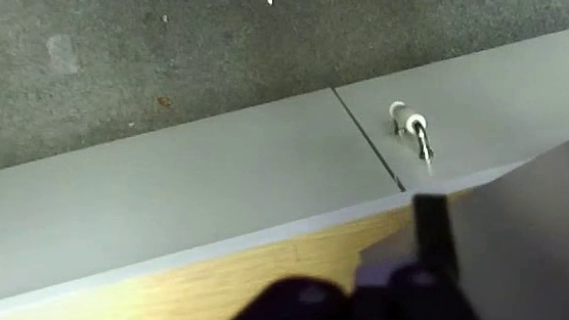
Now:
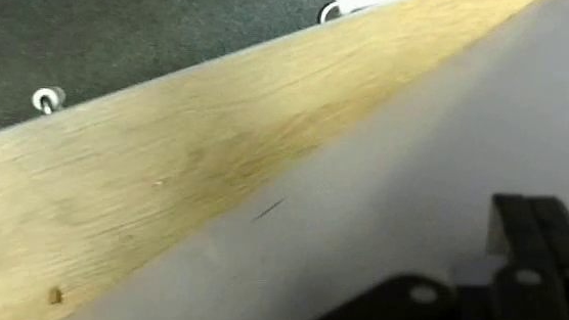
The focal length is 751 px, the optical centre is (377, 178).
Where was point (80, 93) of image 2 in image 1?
[338, 70]
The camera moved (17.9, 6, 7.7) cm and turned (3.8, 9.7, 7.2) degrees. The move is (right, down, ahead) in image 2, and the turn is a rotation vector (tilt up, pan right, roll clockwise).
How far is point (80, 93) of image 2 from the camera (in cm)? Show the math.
Match in image 1: (338, 70)
Lens distortion: small
Without the rotation = (338, 70) rotated by (-3.8, -9.7, -7.2) degrees = (199, 132)
Shift in x = 199 - 80 = 119 px
Pixels from centre = 199 - 377 = -178 px
Depth = (focal length * move right - pixels from centre * move ahead) / shift = (751 * 17.9 - (-178) * 7.7) / 119 = (13442.9 - (-1370.6)) / 119 = 14813.5 / 119 = 124.5 cm
